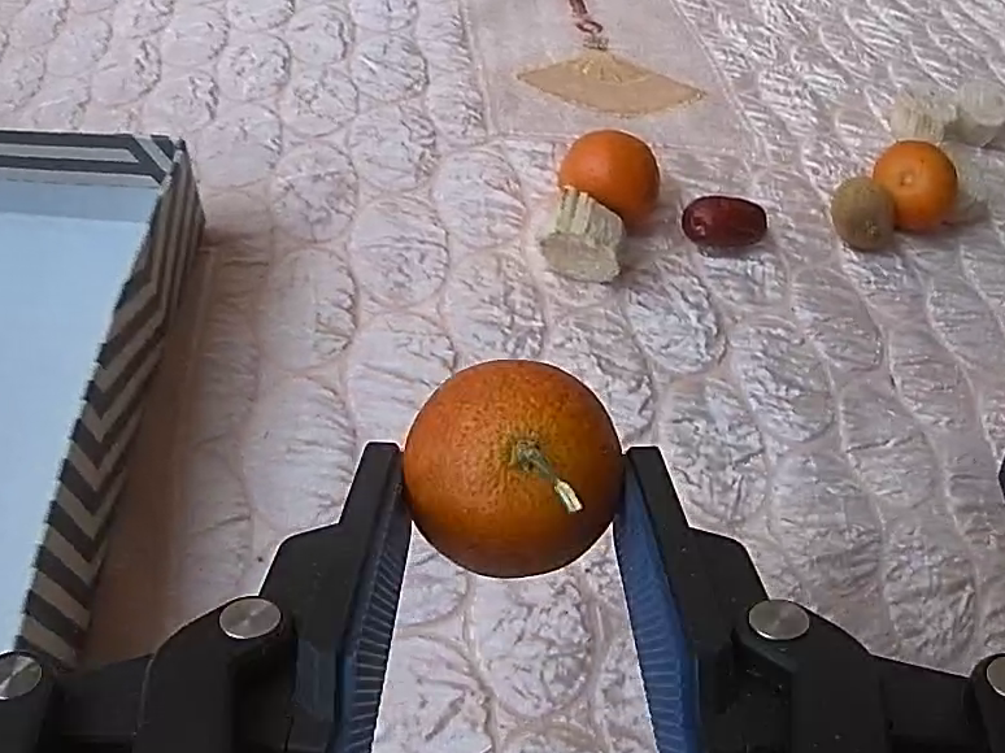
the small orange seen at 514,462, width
~1.2 inches
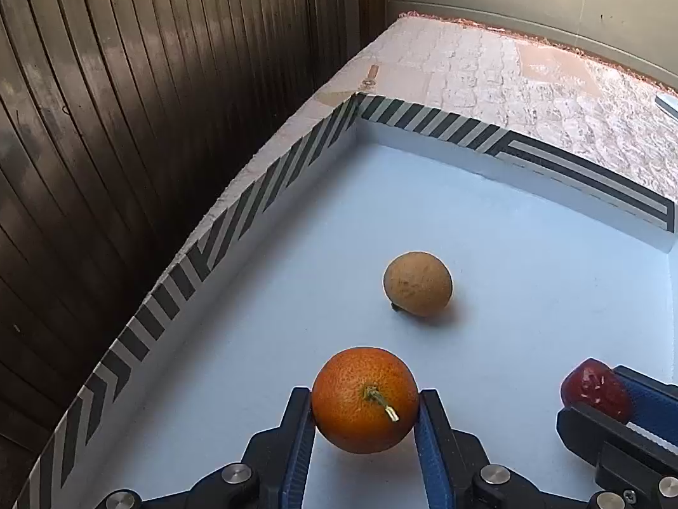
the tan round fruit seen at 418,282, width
~1.1 inches
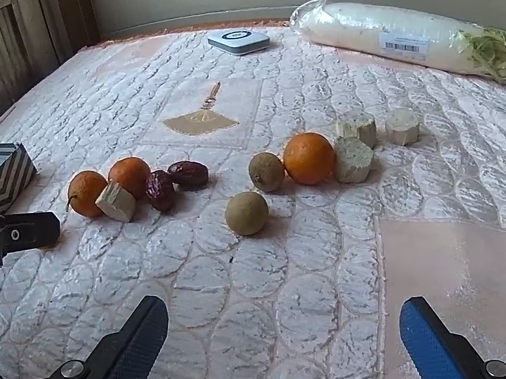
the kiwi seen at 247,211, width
~0.9 inches
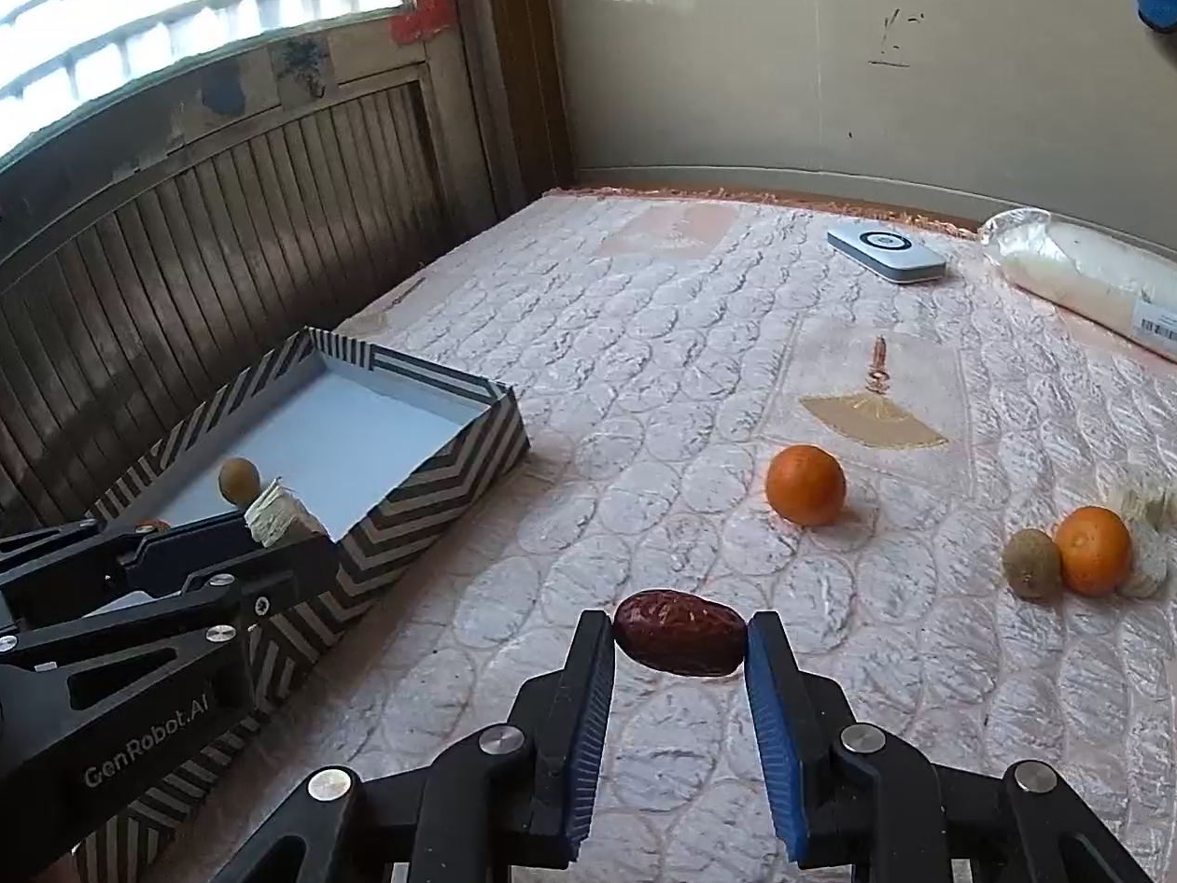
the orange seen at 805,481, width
~1.2 inches
